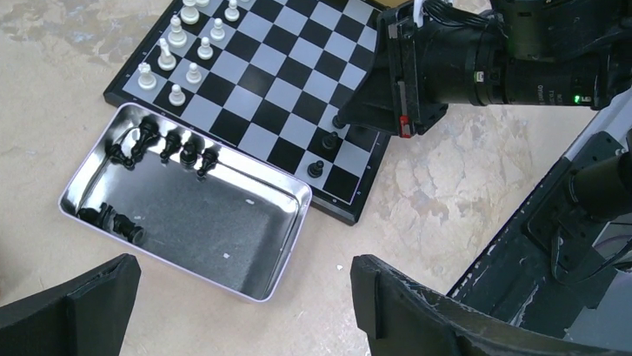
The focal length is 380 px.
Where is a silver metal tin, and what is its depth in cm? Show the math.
Position in the image: (221, 222)
Edge pixels: (160, 258), (213, 141)
Span in pixels = √((213 - 160)² + (258 - 141)²) = 128 px
Physical span ≈ 11.8 cm
Distance from the camera = focal length × physical span / span in pixels = 380 × 11.8 / 128 = 35.0 cm
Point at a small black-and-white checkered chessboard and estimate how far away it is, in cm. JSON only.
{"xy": [285, 70], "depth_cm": 41.0}
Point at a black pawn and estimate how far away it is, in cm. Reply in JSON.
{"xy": [316, 167], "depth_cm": 36.8}
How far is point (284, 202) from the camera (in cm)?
37.8
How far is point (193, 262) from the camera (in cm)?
34.7
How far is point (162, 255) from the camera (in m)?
0.34
